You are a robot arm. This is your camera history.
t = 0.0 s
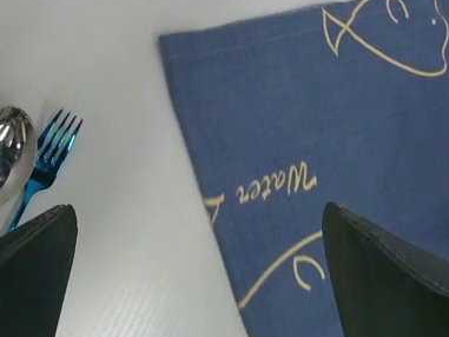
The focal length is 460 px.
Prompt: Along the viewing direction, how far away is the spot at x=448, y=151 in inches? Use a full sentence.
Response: From where the picture was taken, the spot at x=448, y=151 is about 21.4 inches away.

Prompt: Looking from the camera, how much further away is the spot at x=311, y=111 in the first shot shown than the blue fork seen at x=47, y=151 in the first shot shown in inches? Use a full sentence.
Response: The spot at x=311, y=111 in the first shot shown is more remote from the camera than the blue fork seen at x=47, y=151 in the first shot shown by 5.2 inches.

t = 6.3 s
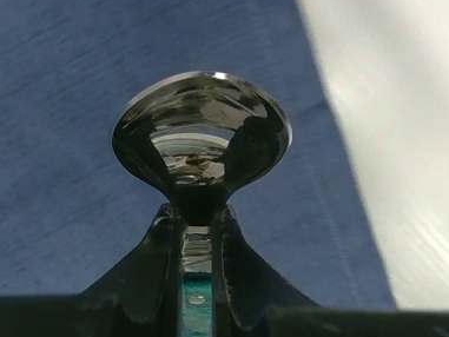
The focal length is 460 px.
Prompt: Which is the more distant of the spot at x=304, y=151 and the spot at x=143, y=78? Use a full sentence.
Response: Seen from the camera, of the spot at x=304, y=151 and the spot at x=143, y=78 the further one is the spot at x=304, y=151.

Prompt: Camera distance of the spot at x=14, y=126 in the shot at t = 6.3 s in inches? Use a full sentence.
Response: The distance between the lens and the spot at x=14, y=126 in the shot at t = 6.3 s is 7.4 inches.

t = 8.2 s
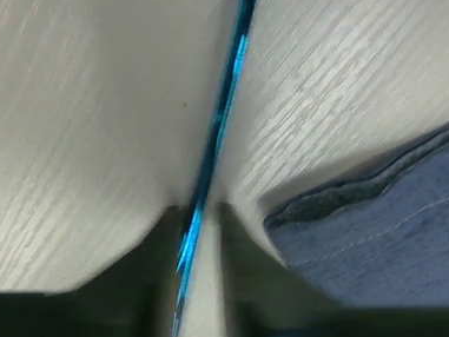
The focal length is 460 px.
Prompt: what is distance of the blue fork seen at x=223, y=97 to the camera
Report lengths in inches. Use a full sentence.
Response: The blue fork seen at x=223, y=97 appears at a camera distance of 4.7 inches.

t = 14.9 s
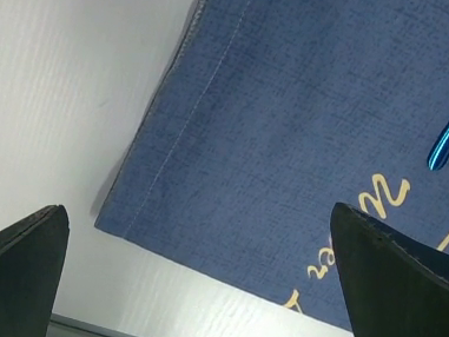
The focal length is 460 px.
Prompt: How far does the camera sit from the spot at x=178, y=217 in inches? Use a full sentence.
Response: The distance from the camera to the spot at x=178, y=217 is 11.2 inches.

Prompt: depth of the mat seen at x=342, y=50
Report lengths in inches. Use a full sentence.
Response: From where the picture was taken, the mat seen at x=342, y=50 is about 9.6 inches away.

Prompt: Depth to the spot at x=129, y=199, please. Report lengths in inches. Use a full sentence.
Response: From where the picture was taken, the spot at x=129, y=199 is about 10.9 inches away.

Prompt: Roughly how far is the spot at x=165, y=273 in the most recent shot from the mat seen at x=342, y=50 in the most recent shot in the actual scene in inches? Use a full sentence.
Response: The spot at x=165, y=273 in the most recent shot and the mat seen at x=342, y=50 in the most recent shot sit about 7.0 inches from each other.

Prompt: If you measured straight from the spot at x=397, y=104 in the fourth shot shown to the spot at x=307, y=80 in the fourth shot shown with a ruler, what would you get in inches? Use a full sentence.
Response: The straight-line distance between the spot at x=397, y=104 in the fourth shot shown and the spot at x=307, y=80 in the fourth shot shown is 2.1 inches.

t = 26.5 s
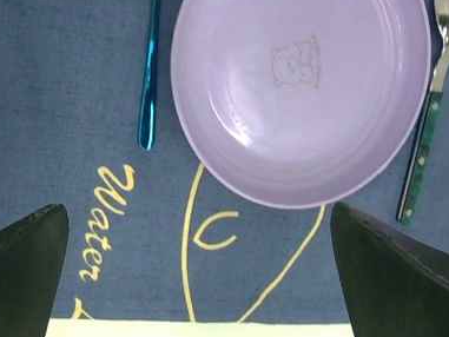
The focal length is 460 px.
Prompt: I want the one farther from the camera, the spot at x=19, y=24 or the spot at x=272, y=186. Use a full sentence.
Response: In this photo, of the spot at x=19, y=24 and the spot at x=272, y=186, the more distant one is the spot at x=272, y=186.

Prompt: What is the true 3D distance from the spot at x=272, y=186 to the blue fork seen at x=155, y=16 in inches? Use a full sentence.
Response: Taking depth into account, the spot at x=272, y=186 and the blue fork seen at x=155, y=16 are 5.7 inches apart.

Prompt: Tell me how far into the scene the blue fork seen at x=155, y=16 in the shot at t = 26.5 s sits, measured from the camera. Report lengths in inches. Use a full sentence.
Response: The blue fork seen at x=155, y=16 in the shot at t = 26.5 s appears at a camera distance of 11.5 inches.

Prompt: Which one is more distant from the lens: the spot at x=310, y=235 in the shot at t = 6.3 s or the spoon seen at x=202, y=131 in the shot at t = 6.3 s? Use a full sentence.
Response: Out of the spot at x=310, y=235 in the shot at t = 6.3 s and the spoon seen at x=202, y=131 in the shot at t = 6.3 s, the one further from the camera is the spot at x=310, y=235 in the shot at t = 6.3 s.

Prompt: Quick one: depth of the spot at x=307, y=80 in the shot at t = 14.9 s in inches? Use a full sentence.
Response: The estimated depth of the spot at x=307, y=80 in the shot at t = 14.9 s from the camera is 9.9 inches.

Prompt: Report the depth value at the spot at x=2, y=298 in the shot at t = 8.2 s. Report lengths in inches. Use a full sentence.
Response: The image puts the spot at x=2, y=298 in the shot at t = 8.2 s at a depth of 1.3 inches.

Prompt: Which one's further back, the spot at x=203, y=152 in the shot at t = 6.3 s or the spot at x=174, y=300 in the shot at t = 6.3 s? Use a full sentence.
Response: Between the spot at x=203, y=152 in the shot at t = 6.3 s and the spot at x=174, y=300 in the shot at t = 6.3 s, the object deeper in the scene is the spot at x=203, y=152 in the shot at t = 6.3 s.

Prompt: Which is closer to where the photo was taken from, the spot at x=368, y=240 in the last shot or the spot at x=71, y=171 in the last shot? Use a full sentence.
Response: Between the spot at x=368, y=240 in the last shot and the spot at x=71, y=171 in the last shot, the one more in the foreground is the spot at x=368, y=240 in the last shot.

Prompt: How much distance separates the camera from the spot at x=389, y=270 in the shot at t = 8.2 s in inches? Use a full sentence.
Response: The camera is separated from the spot at x=389, y=270 in the shot at t = 8.2 s by 6.3 inches.

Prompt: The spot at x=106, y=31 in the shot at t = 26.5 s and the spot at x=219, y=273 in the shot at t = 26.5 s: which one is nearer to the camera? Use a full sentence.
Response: Measured from the camera, the closer of the spot at x=106, y=31 in the shot at t = 26.5 s and the spot at x=219, y=273 in the shot at t = 26.5 s is the spot at x=106, y=31 in the shot at t = 26.5 s.

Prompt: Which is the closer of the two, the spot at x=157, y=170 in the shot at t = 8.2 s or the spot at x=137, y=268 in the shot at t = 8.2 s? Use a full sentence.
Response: Between the spot at x=157, y=170 in the shot at t = 8.2 s and the spot at x=137, y=268 in the shot at t = 8.2 s, the lens is nearest to the spot at x=137, y=268 in the shot at t = 8.2 s.

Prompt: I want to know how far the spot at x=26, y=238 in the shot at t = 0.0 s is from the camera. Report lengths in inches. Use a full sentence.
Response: The depth at the spot at x=26, y=238 in the shot at t = 0.0 s is 4.3 inches.

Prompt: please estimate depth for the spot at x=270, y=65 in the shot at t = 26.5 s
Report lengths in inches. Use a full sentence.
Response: From the lens, the spot at x=270, y=65 in the shot at t = 26.5 s is about 12.9 inches away.

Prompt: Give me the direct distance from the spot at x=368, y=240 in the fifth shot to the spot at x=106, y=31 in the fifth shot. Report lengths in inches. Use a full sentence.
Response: The direct distance between the spot at x=368, y=240 in the fifth shot and the spot at x=106, y=31 in the fifth shot works out to 8.8 inches.

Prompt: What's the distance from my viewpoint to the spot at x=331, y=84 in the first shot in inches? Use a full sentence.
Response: By my estimate, the spot at x=331, y=84 in the first shot is 18.0 inches from the camera.

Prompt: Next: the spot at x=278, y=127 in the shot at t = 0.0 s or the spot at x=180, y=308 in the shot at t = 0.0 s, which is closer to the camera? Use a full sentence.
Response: Of the spot at x=278, y=127 in the shot at t = 0.0 s and the spot at x=180, y=308 in the shot at t = 0.0 s, the camera is closer to the spot at x=180, y=308 in the shot at t = 0.0 s.

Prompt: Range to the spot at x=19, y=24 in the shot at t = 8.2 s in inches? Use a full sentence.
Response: From where the picture was taken, the spot at x=19, y=24 in the shot at t = 8.2 s is about 4.1 inches away.

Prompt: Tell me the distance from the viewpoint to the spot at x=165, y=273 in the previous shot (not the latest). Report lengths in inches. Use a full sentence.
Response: The image puts the spot at x=165, y=273 in the previous shot (not the latest) at a depth of 12.1 inches.

